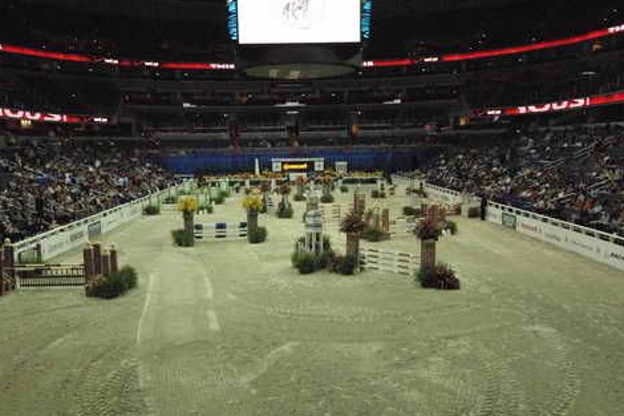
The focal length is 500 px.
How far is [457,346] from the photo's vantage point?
1169 centimetres

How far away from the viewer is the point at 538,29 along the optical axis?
59.5 metres

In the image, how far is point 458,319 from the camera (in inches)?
536

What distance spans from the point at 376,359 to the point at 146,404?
15.9ft

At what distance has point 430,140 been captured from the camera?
7470cm

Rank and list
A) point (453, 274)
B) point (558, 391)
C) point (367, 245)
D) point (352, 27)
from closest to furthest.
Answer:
1. point (558, 391)
2. point (453, 274)
3. point (352, 27)
4. point (367, 245)

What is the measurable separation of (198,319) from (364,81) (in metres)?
63.0

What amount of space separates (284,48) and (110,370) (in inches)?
584

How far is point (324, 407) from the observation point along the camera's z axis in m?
8.76

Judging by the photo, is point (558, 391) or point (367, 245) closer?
point (558, 391)

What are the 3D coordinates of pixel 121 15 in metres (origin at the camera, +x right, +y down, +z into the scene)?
(-24.72, -24.93, 65.11)

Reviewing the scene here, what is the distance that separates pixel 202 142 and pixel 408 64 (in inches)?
1260

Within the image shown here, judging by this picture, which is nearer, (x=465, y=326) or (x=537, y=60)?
(x=465, y=326)

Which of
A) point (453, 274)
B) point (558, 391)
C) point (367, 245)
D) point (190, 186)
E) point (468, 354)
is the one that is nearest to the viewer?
point (558, 391)

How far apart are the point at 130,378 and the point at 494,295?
11.2 m

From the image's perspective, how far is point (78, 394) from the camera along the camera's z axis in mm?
9289

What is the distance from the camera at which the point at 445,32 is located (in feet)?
237

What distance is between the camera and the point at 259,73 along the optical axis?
77.2 ft

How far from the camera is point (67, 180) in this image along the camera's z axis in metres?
37.1

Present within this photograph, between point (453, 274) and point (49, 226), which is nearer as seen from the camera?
point (453, 274)

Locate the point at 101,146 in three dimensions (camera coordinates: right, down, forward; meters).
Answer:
(-25.36, -7.34, 60.08)

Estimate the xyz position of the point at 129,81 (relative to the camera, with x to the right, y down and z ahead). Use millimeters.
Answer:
(-24026, -16566, 65851)

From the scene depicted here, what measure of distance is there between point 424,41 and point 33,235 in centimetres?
6192
